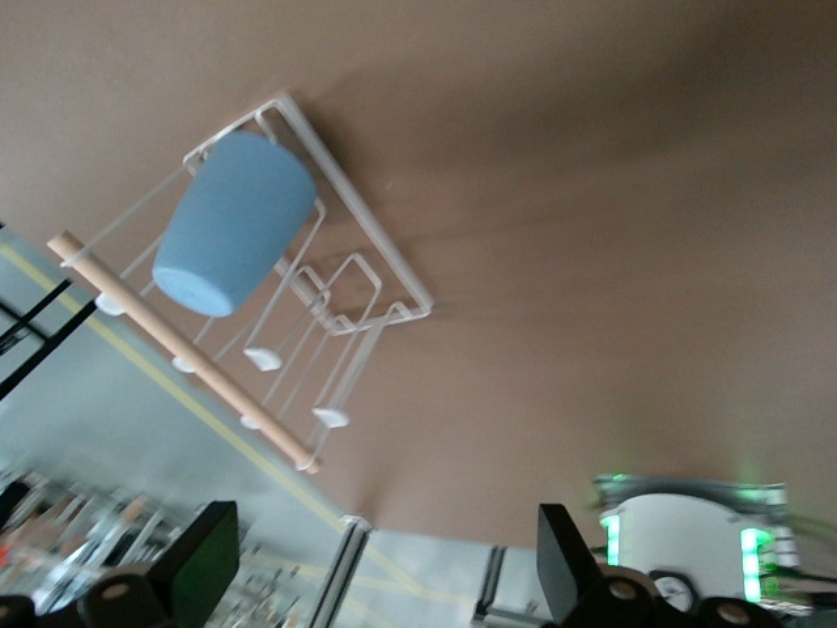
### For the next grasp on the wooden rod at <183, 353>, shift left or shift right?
left

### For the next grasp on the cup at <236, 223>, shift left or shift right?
left

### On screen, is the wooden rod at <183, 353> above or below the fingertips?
above

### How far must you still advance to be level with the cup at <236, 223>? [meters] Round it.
approx. 0.16 meters

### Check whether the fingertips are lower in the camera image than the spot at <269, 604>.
no

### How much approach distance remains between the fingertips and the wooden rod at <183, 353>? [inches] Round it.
approx. 7 inches

